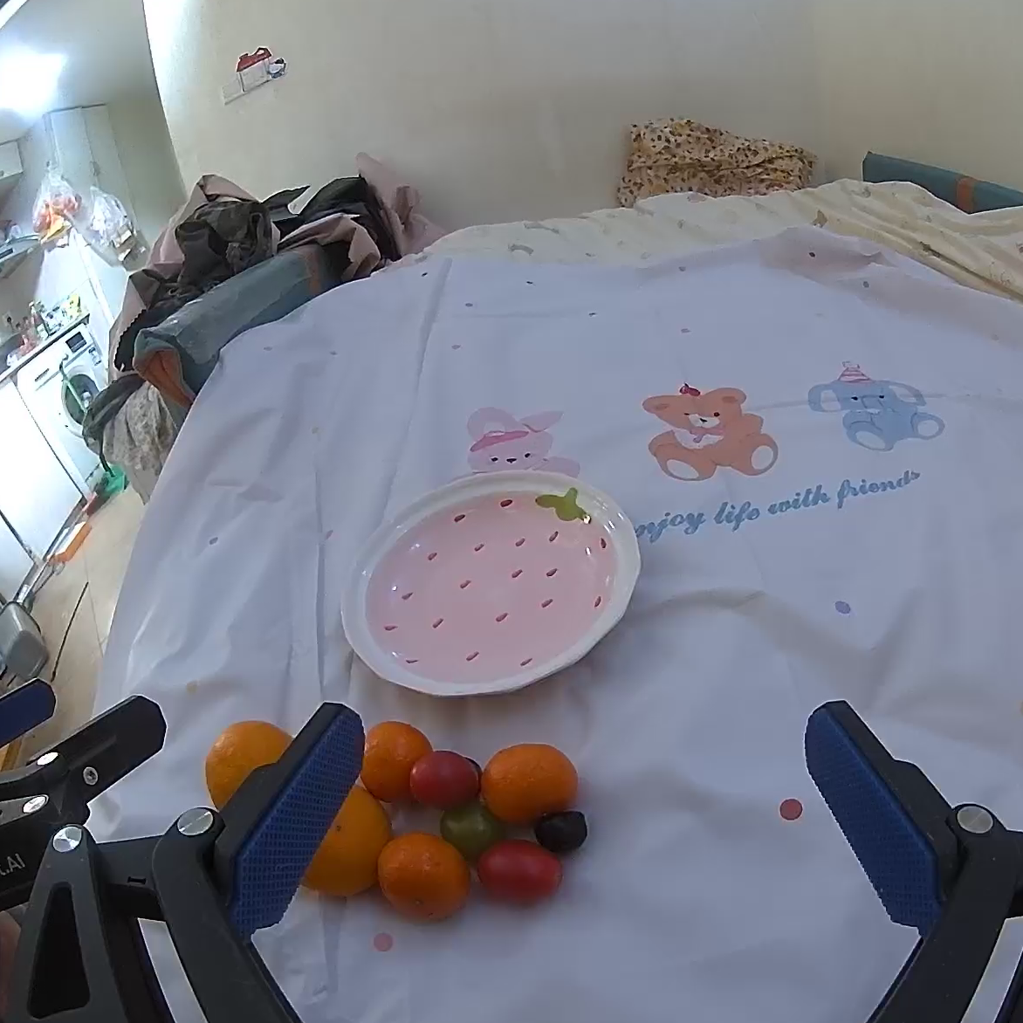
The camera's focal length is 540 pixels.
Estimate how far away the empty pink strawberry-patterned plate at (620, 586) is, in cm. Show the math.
Actual size ≈ 19.7 cm
Edges: (354, 652), (626, 516)
Size in pixels = sqrt((626 - 354)^2 + (652 - 516)^2) = 304 px
Distance from the camera = focal length * actual size / size in pixels = 540 * 19.7 / 304 = 35.0 cm
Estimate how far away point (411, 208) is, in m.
1.167
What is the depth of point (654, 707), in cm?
27.4
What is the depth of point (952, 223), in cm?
66.6
